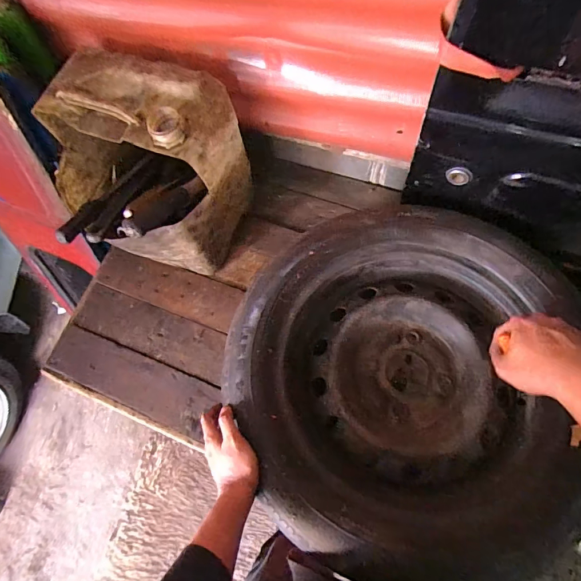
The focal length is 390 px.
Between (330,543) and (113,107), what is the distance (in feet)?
2.251

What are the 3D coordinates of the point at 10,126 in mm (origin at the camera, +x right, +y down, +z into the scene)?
(-474, -278, 660)

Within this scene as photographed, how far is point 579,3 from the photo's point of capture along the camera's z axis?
1.163 feet

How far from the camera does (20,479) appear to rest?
138.5cm

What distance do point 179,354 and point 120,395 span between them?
0.133 meters

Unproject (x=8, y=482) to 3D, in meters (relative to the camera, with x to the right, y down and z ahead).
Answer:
(-1.094, 0.743, 1.513)

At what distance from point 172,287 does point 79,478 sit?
99.6 cm

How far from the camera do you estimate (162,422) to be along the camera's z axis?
71.6 centimetres

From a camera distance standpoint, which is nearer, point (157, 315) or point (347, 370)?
point (347, 370)

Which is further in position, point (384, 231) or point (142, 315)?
point (142, 315)

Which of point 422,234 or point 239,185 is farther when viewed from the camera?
point 239,185

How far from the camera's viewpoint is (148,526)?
1.218 m

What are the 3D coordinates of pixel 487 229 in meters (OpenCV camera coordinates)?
(0.302, -0.094, 0.598)

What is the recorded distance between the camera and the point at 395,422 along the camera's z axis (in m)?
0.584

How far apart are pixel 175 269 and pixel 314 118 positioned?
41.6cm

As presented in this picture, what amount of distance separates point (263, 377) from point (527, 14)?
1.659 ft

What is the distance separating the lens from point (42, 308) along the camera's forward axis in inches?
60.69

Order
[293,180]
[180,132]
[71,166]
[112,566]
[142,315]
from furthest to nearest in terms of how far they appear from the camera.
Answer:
1. [112,566]
2. [293,180]
3. [142,315]
4. [71,166]
5. [180,132]

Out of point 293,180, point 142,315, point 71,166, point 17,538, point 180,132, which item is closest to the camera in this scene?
point 180,132

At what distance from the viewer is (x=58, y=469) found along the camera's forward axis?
4.551ft

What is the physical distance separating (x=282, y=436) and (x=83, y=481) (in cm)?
119.3

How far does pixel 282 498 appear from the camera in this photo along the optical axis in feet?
1.641

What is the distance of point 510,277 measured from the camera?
57.4 centimetres
